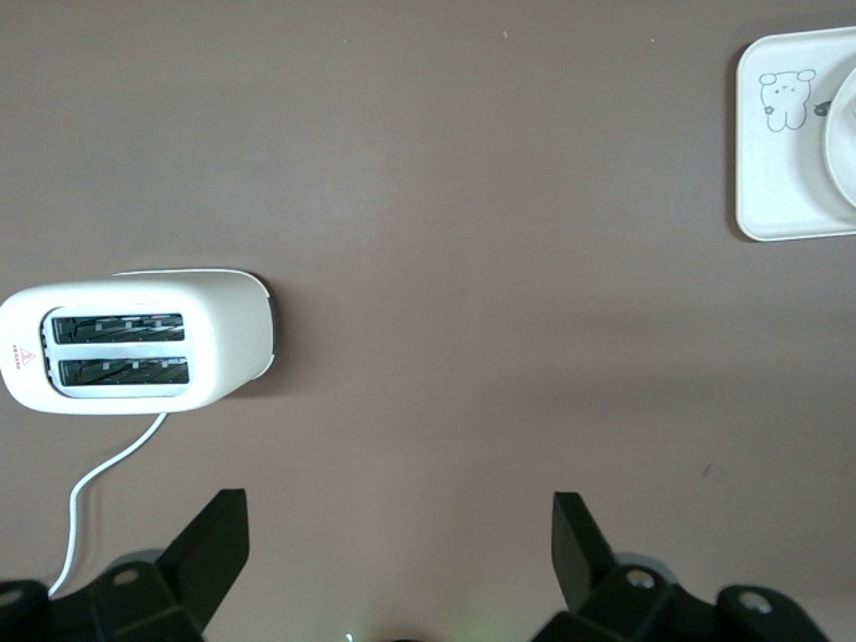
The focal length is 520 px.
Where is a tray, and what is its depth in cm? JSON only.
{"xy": [792, 74], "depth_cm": 56.9}
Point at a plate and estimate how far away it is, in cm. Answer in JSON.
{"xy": [836, 143], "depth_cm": 57.9}
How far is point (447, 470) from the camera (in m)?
0.652
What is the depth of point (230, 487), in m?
0.664
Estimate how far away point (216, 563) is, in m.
0.129
